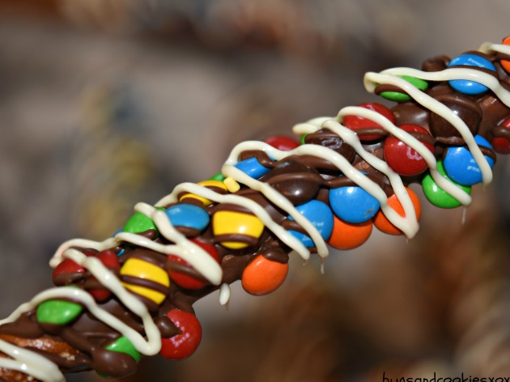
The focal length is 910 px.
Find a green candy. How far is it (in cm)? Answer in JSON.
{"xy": [439, 192], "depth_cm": 19.1}
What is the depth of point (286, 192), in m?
0.178
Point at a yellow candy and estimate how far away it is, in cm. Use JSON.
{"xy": [236, 227], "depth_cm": 17.7}
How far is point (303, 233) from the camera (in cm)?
18.2
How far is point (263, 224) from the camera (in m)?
0.180
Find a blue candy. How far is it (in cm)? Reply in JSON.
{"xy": [465, 163], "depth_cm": 18.5}
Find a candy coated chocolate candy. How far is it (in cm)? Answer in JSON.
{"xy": [183, 338], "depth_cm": 18.3}
